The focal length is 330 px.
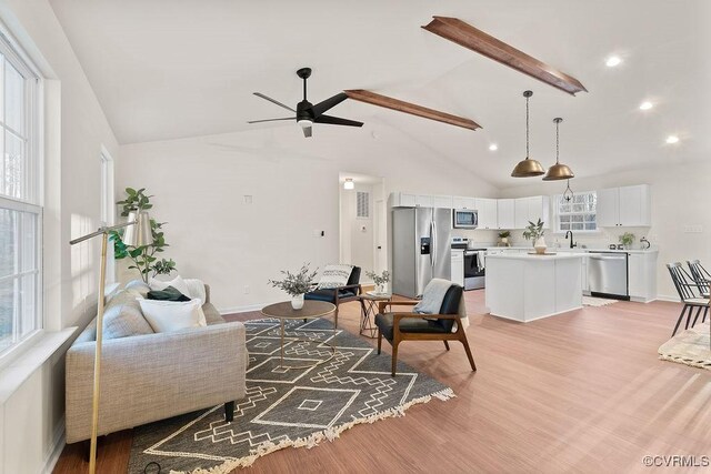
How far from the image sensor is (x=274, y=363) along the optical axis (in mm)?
3102

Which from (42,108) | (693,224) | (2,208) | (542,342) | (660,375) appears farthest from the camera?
(693,224)

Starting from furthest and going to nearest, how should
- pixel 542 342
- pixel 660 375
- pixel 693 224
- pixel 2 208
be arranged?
pixel 693 224 → pixel 542 342 → pixel 660 375 → pixel 2 208

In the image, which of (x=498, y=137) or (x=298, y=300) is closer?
(x=298, y=300)

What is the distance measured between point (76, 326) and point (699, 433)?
13.0 ft

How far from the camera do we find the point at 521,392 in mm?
2518

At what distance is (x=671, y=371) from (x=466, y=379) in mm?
1810

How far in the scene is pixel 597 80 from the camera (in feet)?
13.4

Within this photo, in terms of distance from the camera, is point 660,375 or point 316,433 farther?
point 660,375

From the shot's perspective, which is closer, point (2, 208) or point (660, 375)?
point (2, 208)

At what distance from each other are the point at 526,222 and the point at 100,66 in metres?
7.77

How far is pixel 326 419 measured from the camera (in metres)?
2.19

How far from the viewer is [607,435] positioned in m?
1.98

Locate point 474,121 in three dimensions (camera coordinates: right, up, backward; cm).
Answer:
(203, 196, -565)

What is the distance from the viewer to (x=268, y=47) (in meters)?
2.60

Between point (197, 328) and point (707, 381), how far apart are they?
3904mm

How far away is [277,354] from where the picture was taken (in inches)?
131

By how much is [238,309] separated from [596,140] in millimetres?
6280

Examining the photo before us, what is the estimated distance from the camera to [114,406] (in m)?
1.83

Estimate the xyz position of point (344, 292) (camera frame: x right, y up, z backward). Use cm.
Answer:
(-14, -73, -439)

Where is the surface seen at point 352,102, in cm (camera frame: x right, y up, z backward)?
(-4, 195, -483)

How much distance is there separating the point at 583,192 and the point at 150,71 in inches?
292

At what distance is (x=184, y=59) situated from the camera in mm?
2551
